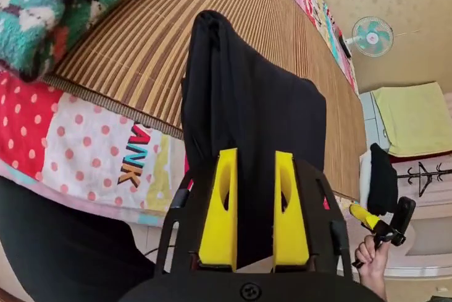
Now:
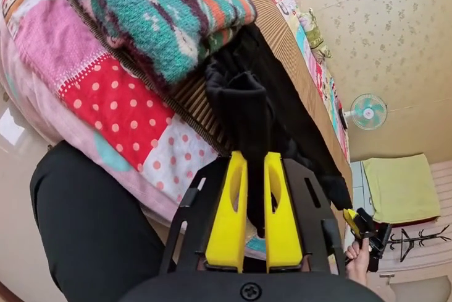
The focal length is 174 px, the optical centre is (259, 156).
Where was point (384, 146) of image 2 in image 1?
[394, 75]
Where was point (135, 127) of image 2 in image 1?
[25, 133]
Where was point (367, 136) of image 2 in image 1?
[374, 63]
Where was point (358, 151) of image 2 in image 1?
[366, 80]
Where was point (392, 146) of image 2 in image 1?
[402, 74]
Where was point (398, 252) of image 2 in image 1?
[416, 186]
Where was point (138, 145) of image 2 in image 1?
[33, 151]
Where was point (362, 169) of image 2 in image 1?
[373, 100]
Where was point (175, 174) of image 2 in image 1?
[77, 169]
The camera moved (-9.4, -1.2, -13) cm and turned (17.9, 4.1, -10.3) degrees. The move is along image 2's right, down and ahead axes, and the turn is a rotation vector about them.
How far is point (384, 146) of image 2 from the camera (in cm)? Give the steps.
In image 1: (394, 75)
Lens distortion: too large to triangulate
Estimated depth ≈ 264.0 cm
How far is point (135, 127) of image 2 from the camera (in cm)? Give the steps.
In image 1: (25, 133)
Lens distortion: too large to triangulate
Estimated depth ≈ 19.8 cm
